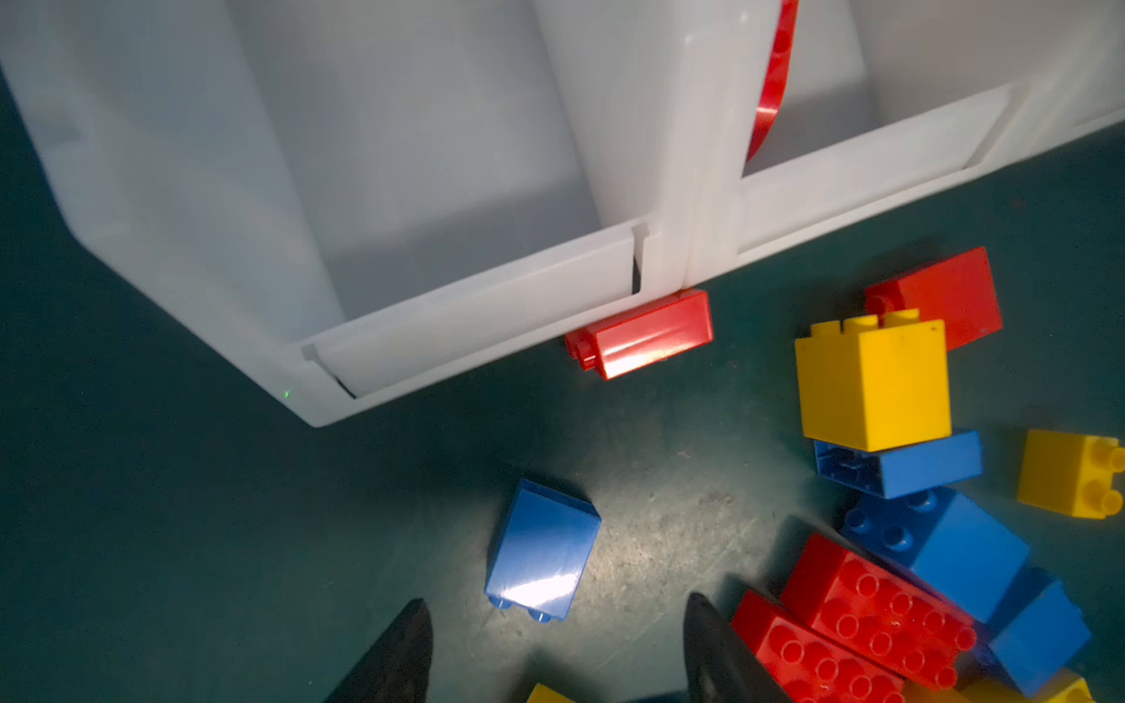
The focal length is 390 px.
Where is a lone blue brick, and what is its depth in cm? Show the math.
Location: (542, 548)
Opposite edges: (497, 537), (584, 570)
Apparent size = √((584 - 497)² + (570 - 537)²) = 93 px
True size ≈ 3.4 cm
Distance from the camera = focal length × true size / apparent size = 390 × 3.4 / 93 = 14.3 cm
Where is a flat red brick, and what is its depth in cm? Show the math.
Location: (645, 333)
Opposite edges: (577, 360), (709, 311)
Apparent size = √((709 - 577)² + (360 - 311)²) = 141 px
True size ≈ 4.4 cm
Distance from the camera = focal length × true size / apparent size = 390 × 4.4 / 141 = 12.2 cm
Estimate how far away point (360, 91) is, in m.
0.138
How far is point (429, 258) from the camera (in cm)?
14.4
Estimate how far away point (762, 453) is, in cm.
16.4
